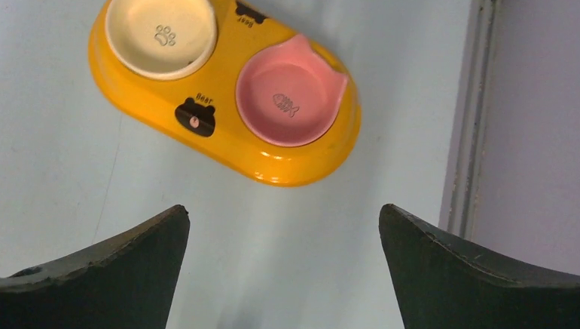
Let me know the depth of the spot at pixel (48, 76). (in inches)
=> 16.0 inches.
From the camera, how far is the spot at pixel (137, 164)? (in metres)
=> 0.403 metres.
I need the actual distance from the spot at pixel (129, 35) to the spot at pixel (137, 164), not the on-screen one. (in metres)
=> 0.158 metres.
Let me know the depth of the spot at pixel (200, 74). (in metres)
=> 0.388 metres.
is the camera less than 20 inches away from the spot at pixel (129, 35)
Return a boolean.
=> True
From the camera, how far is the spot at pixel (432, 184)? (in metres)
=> 0.453 metres.
